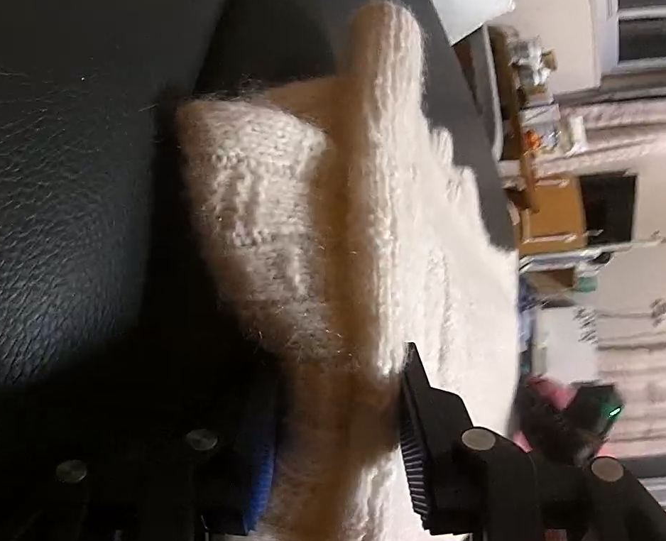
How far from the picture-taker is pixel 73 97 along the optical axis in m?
0.080

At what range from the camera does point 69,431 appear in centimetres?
7.7

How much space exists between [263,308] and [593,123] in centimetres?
195.1

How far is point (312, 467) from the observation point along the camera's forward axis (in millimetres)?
98

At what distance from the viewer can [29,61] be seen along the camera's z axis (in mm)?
69

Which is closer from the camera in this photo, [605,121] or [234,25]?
[234,25]

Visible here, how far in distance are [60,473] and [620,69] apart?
2165 millimetres

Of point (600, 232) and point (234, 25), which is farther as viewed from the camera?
point (600, 232)

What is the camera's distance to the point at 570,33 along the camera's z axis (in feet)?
4.198

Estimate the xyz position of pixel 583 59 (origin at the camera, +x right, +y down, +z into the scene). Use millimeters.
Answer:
(1025, -842, 1409)

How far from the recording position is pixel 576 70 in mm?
1468

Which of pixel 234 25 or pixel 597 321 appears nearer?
pixel 234 25

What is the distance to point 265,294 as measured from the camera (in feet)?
0.338

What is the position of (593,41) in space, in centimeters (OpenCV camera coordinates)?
(102.6, -88.3, 131.4)

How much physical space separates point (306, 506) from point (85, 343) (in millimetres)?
64

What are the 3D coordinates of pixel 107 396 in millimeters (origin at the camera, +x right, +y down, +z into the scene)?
(-51, 29, 87)

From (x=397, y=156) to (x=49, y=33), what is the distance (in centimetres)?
10.1

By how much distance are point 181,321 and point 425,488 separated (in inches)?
2.85

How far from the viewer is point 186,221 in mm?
113

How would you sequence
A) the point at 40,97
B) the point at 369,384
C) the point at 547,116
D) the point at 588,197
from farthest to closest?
the point at 588,197 > the point at 547,116 > the point at 369,384 > the point at 40,97

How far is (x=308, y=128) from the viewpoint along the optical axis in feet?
0.365

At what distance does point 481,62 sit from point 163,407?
1067 mm

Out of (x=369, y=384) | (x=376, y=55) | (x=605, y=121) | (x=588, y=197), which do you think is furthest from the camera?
(x=588, y=197)
